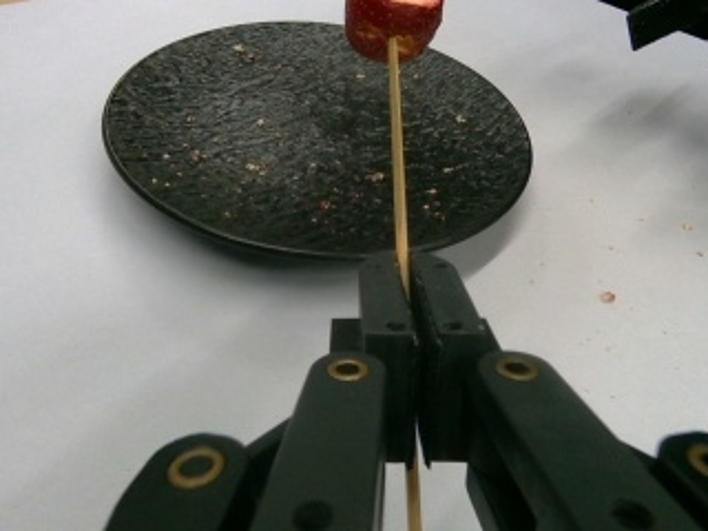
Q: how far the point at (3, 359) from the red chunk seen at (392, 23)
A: 172 millimeters
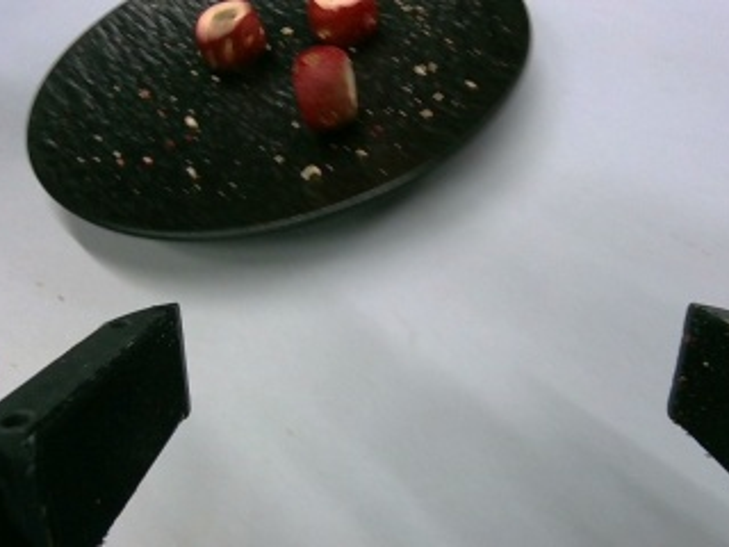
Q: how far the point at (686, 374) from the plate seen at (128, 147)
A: 201 millimeters
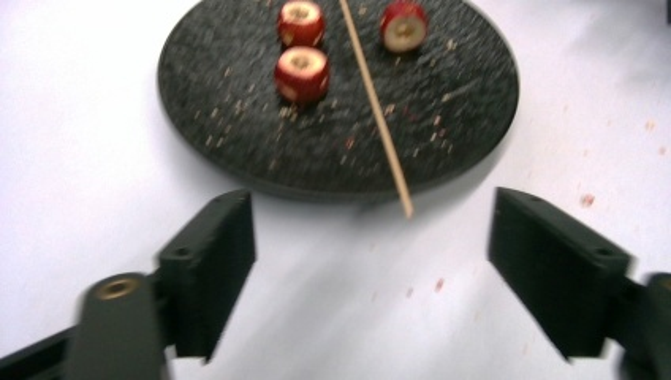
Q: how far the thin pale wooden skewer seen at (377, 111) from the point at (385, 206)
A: 57 millimeters
